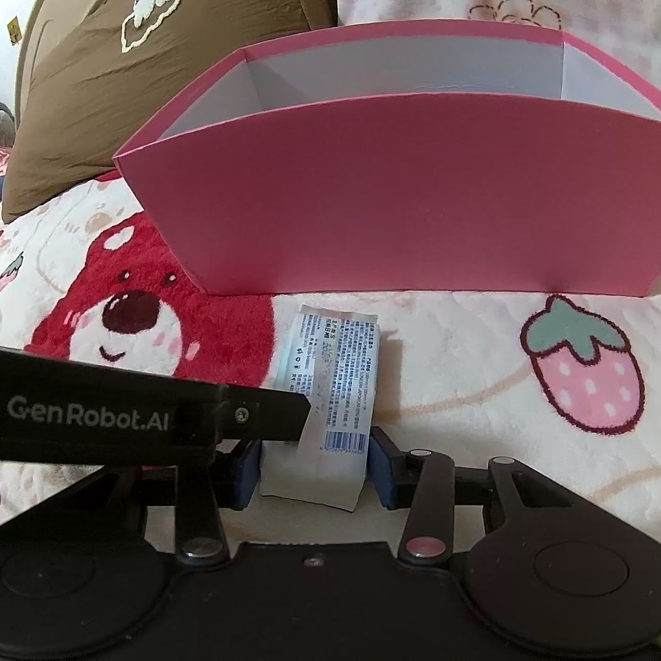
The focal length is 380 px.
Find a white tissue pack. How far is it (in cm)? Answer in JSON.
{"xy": [336, 377], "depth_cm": 13.3}
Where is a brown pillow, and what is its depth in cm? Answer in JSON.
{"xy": [112, 102], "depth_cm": 36.4}
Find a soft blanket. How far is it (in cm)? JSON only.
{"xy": [468, 356], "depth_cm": 16.7}
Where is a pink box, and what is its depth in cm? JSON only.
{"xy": [417, 204], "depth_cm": 14.8}
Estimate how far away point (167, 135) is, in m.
0.180
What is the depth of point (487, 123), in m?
0.108
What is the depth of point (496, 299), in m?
0.181
